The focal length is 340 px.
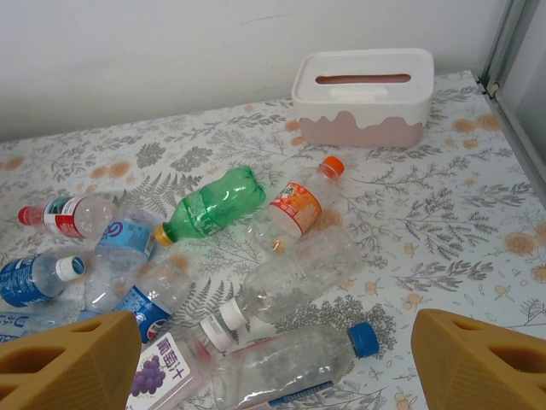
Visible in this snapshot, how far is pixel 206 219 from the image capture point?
1.435 ft

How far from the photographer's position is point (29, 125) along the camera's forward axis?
75.1 cm

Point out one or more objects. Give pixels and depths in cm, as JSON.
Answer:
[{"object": "white slotted box", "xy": [362, 96], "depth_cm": 45.0}]

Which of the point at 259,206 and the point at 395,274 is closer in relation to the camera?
the point at 395,274

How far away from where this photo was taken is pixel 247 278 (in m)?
0.375

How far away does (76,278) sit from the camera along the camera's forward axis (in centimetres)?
47.8

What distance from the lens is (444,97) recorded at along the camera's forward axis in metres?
0.539

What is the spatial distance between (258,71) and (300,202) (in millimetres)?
345

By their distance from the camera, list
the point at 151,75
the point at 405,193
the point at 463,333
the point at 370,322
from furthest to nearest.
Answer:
the point at 151,75 → the point at 405,193 → the point at 370,322 → the point at 463,333

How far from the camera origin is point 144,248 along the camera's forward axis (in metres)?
0.447

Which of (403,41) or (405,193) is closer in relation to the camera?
(405,193)

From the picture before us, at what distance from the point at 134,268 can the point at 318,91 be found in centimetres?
35.8

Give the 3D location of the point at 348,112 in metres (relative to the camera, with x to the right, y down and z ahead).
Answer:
(0.102, -0.125, 0.458)

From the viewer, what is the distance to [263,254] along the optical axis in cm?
44.1

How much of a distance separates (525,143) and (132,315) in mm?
551

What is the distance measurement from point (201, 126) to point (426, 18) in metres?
0.427

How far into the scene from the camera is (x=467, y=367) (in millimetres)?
68

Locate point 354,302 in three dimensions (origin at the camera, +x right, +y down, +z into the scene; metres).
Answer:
(0.091, 0.112, 0.380)
